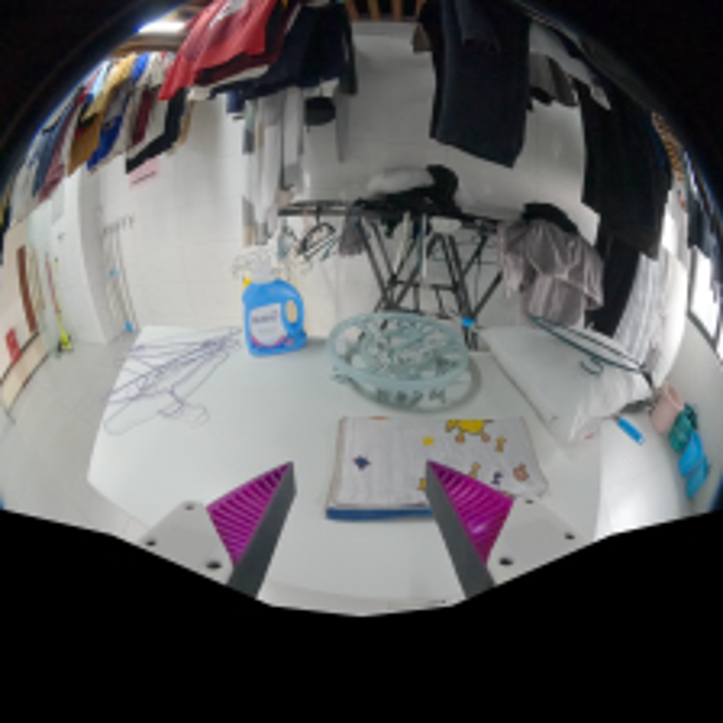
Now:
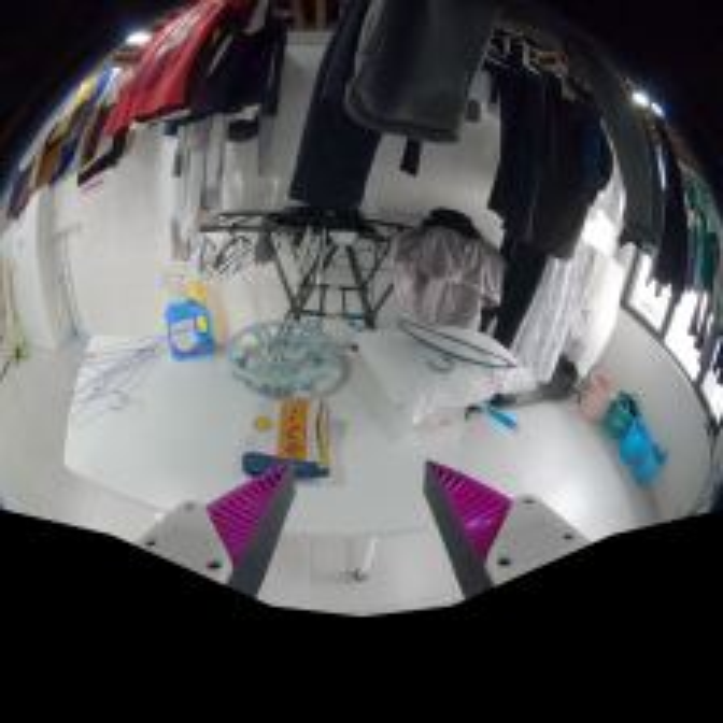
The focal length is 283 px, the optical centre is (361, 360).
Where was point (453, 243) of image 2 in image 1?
[558, 237]
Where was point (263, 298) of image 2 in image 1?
[345, 297]
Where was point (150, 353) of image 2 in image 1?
[218, 347]
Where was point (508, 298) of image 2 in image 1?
[607, 300]
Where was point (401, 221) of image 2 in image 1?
[491, 215]
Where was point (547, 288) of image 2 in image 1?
[637, 291]
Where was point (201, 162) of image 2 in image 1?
[278, 137]
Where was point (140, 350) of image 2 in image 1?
[205, 343]
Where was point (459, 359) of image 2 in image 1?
[605, 362]
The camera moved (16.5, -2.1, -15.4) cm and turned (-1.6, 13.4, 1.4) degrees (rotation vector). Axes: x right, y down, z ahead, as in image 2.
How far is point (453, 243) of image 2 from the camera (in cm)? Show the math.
In image 1: (558, 237)
Lens distortion: too large to triangulate
Estimated depth ≈ 121.1 cm
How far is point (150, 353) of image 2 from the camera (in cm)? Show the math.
In image 1: (218, 347)
Lens distortion: too large to triangulate
Estimated depth ≈ 75.5 cm
